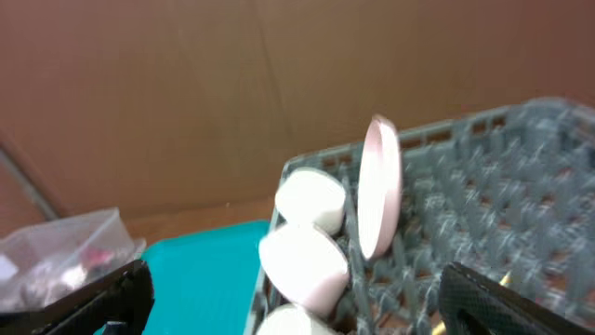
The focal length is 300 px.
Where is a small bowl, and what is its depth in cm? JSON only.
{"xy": [378, 232], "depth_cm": 33.4}
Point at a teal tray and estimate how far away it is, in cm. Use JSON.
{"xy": [203, 263], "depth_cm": 57.1}
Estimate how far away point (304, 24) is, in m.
0.531
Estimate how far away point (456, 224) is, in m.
0.447
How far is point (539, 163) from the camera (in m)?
0.471
